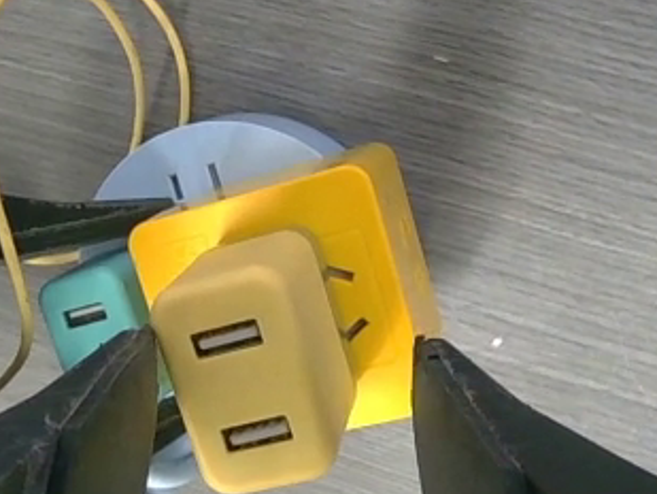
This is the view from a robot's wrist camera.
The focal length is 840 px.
How far does the camera sit from the spot at (x=460, y=305)? Tell me briefly.
27.1 cm or so.
Find the depth of the spot at (x=75, y=309). Answer in a sentence.
The spot at (x=75, y=309) sits about 21.6 cm away.
Distance of the spot at (x=560, y=460) from the lens? Tell me briefly.
8.7 cm from the camera.
Estimate depth: the spot at (x=124, y=141). Answer in a sentence.
The camera is 28.4 cm from the spot at (x=124, y=141).
i need the depth for the spot at (x=392, y=226)
Tell me briefly.
18.9 cm, roughly.
Find which of the spot at (x=30, y=437) and the spot at (x=98, y=116) lies farther from the camera. Answer in a sentence.
My answer is the spot at (x=98, y=116).
